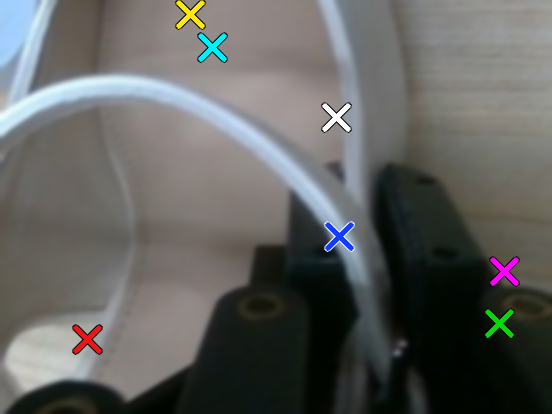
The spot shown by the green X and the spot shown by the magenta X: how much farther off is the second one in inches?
2.2
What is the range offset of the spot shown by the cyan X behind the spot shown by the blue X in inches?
2.5
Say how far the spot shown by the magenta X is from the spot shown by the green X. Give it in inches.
2.4
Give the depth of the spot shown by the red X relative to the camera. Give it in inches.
6.5
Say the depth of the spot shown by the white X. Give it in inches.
5.1
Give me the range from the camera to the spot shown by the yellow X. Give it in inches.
5.9
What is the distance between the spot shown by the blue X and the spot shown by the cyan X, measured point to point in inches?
3.2
